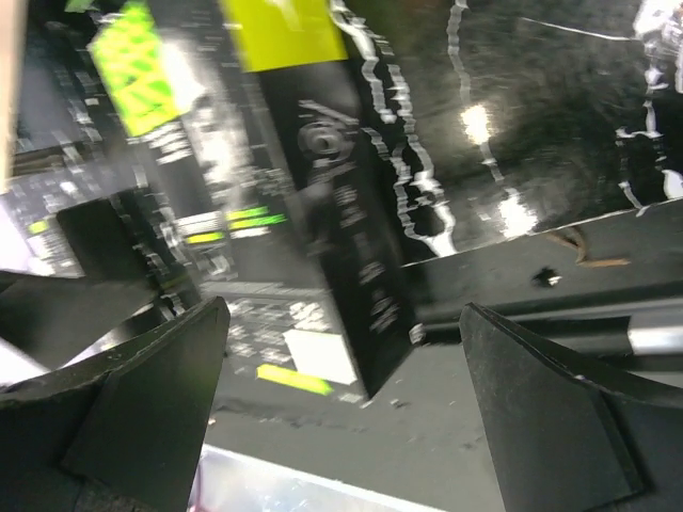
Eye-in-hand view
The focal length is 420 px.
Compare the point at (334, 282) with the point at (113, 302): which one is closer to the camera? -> The point at (334, 282).
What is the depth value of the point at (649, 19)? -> 4.5 inches.
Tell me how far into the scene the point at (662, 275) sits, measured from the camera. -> 5.8 inches.
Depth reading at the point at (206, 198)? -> 7.3 inches.
